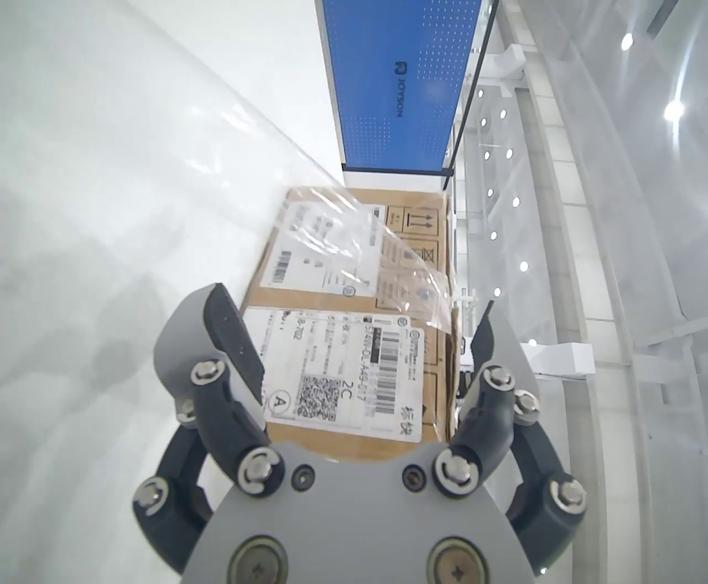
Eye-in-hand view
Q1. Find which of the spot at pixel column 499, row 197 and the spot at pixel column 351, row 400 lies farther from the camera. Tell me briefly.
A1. The spot at pixel column 499, row 197 is farther.

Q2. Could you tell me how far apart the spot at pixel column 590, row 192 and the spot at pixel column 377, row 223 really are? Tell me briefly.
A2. Best guess: 9617 mm.

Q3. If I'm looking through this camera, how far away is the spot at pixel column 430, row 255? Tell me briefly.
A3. Depth: 230 mm.

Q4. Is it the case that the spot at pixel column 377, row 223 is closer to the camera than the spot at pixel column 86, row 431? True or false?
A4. False.

